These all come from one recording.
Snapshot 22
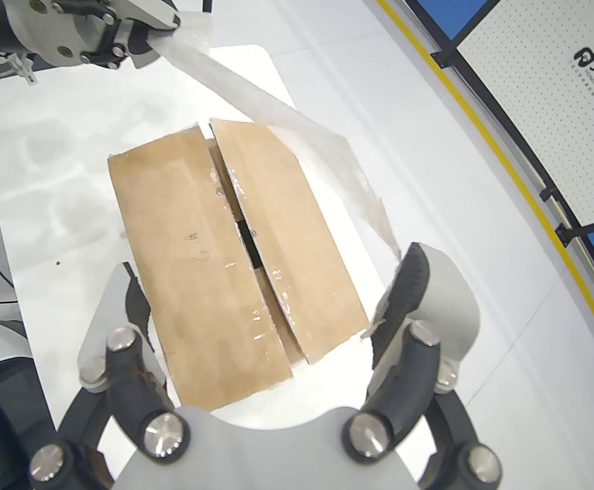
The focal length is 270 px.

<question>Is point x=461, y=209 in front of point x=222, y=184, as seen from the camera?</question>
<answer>no</answer>
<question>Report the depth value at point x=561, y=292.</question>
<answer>Around 1.69 meters.</answer>
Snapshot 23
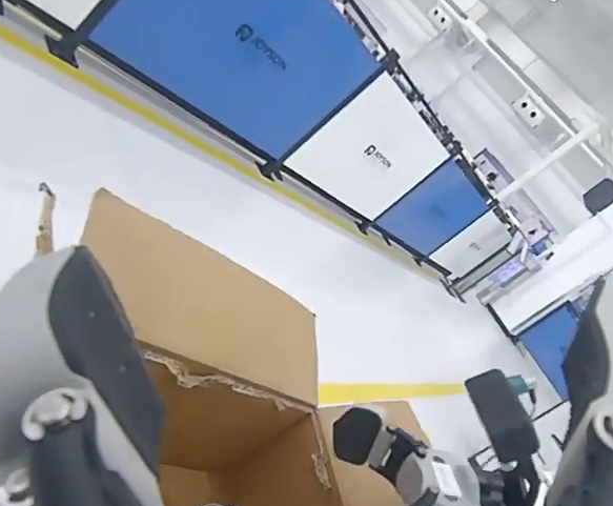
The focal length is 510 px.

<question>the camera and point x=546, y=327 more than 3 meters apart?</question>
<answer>yes</answer>
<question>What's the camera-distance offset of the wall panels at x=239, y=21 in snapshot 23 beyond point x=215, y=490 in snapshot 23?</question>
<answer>Roughly 1.90 meters.</answer>
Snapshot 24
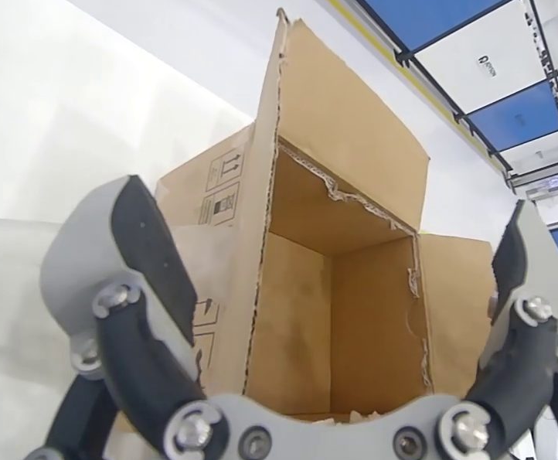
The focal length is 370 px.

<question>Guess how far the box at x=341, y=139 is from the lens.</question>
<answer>Depth: 0.39 meters.</answer>
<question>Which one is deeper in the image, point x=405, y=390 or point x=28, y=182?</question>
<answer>Point x=405, y=390, by depth.</answer>
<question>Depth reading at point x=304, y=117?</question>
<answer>It's 0.35 meters away.</answer>
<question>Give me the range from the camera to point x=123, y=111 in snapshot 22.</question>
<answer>Estimated at 0.49 meters.</answer>
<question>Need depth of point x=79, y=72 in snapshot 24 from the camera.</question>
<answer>Its depth is about 0.39 meters.</answer>
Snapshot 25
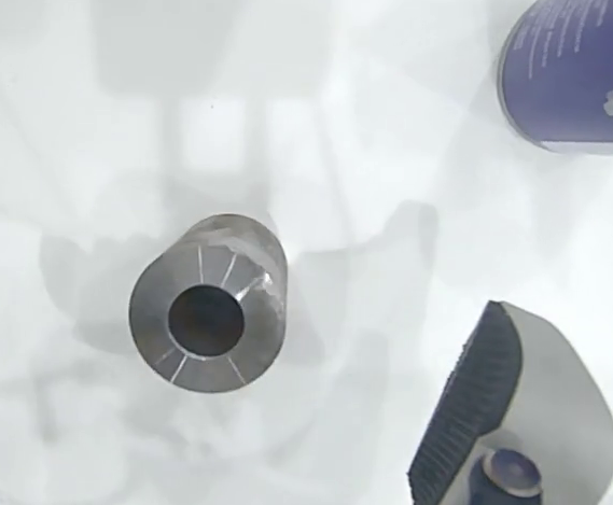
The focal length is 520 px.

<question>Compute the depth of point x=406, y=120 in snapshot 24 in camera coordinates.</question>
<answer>I'd estimate 2.67 meters.</answer>
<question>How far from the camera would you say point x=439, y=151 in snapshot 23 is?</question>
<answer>4.00 meters from the camera.</answer>
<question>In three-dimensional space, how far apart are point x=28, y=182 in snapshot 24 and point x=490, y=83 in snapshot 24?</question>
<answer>They're about 3.95 meters apart.</answer>
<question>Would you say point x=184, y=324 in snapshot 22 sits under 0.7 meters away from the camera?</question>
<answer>yes</answer>
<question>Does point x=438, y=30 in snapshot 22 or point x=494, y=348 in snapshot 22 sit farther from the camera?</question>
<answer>Point x=438, y=30 in snapshot 22 sits farther back.</answer>
